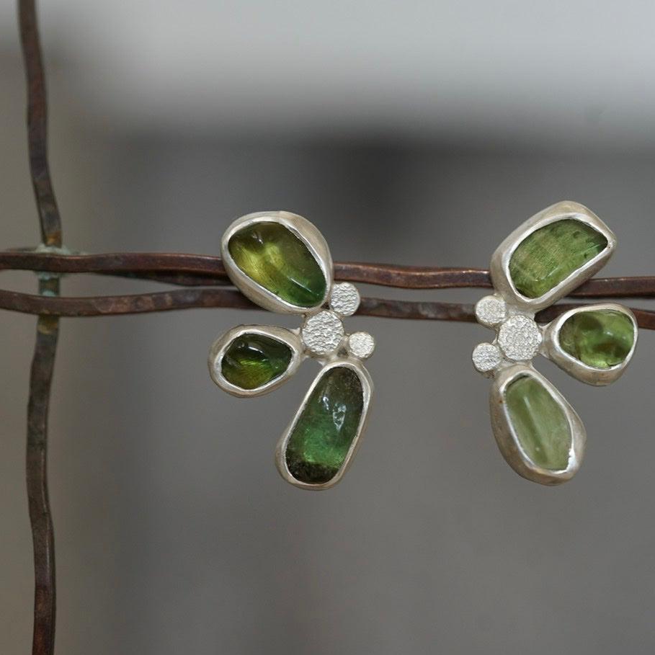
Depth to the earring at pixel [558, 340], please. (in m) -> 0.148 metres
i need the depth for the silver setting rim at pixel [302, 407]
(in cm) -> 14.8 centimetres
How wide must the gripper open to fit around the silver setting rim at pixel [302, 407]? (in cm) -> 0.7 centimetres
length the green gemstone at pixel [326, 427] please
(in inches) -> 0.5 inches
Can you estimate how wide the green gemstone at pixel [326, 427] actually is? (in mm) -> 6 millimetres
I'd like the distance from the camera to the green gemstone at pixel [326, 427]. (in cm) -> 14.9 centimetres
